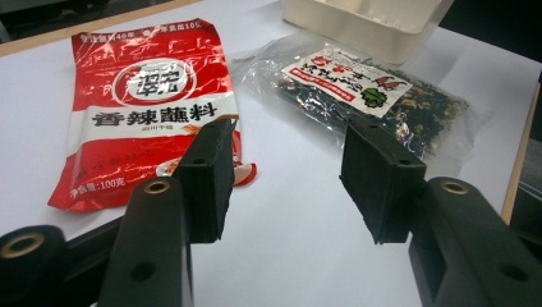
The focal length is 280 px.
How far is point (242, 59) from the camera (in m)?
0.358
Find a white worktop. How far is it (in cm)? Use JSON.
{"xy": [307, 224], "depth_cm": 21.2}
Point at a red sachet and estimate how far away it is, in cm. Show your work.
Location: (137, 101)
Edge pixels: (70, 124), (235, 104)
Apparent size = √((235 - 70)² + (124 - 104)²) = 166 px
Physical size ≈ 15.4 cm
Depth = focal length × physical size / apparent size = 280 × 15.4 / 166 = 26.0 cm
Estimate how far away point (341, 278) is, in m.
0.187
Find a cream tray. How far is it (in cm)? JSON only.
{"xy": [364, 24], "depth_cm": 36.9}
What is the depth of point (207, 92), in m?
0.294
